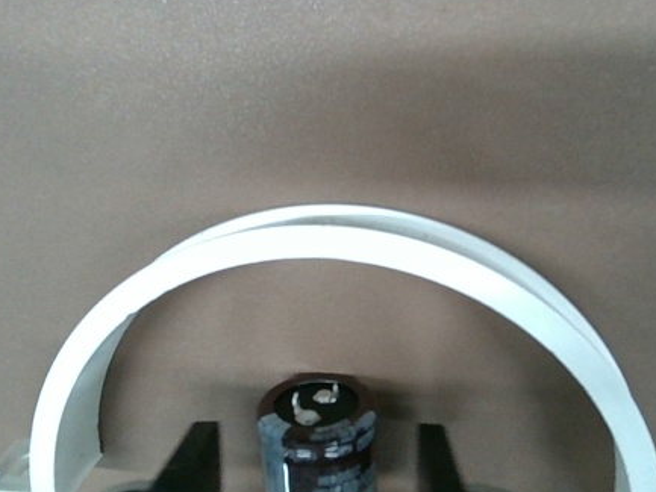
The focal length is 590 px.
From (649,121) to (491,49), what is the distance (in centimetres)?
3.8

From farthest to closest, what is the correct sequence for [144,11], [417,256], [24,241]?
[24,241] → [144,11] → [417,256]

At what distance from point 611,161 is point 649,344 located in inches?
1.86

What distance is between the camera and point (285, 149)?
0.468 ft

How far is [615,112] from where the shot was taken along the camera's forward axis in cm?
12.7

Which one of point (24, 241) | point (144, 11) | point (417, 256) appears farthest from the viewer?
point (24, 241)

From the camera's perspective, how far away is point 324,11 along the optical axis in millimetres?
131

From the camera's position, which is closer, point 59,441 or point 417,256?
point 417,256

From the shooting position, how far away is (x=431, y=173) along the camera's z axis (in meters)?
0.138

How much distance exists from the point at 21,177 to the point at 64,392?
58mm

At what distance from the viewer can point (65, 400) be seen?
0.486ft

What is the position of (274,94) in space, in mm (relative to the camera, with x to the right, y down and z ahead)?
(-12, -36, 139)

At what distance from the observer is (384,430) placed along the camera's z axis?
0.532 feet

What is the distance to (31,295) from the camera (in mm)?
169

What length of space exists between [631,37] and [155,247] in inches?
4.88

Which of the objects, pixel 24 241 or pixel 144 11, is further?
pixel 24 241

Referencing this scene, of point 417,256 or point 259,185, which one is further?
point 259,185

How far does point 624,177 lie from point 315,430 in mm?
91

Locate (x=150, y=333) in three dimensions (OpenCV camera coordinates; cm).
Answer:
(-5.0, 2.5, 16.6)

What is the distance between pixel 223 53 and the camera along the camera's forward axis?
0.139 m

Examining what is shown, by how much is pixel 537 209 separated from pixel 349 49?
5.7 centimetres

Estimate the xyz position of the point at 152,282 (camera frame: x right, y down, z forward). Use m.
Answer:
(-0.039, 0.008, 0.132)

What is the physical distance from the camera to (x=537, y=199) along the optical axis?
0.135 m
